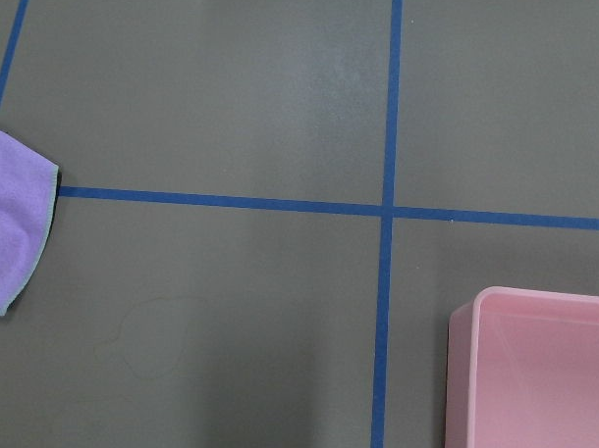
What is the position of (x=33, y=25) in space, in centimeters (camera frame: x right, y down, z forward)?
(-28.4, -21.2, 48.2)

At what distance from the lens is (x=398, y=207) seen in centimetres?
41.1

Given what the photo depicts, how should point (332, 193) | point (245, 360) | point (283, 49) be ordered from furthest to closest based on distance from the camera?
1. point (283, 49)
2. point (332, 193)
3. point (245, 360)

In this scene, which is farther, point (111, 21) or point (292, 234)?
point (111, 21)

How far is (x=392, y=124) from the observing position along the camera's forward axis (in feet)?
1.406

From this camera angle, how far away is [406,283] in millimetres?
397

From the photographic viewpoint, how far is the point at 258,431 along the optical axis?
0.380 meters

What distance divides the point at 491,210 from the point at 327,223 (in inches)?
5.75

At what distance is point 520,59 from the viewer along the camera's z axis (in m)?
0.432

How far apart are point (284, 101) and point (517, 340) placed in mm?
299

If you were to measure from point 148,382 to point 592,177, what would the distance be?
1.416 feet

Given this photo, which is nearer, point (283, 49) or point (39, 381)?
point (39, 381)

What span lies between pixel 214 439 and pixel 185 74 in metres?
0.342

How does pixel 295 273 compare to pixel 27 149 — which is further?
pixel 27 149

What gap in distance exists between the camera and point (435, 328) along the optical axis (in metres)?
0.387

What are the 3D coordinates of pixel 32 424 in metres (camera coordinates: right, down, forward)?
(-0.232, 0.176, 0.395)

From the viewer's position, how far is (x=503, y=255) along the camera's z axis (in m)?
0.396

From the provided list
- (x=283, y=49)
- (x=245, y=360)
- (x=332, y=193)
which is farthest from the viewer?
(x=283, y=49)

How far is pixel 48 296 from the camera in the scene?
0.418 metres

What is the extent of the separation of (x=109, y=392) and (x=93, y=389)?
15mm

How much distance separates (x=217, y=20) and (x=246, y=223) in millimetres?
218

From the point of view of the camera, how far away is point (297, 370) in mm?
389

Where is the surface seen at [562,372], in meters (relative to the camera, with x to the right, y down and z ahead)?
(0.214, 0.121, 0.371)
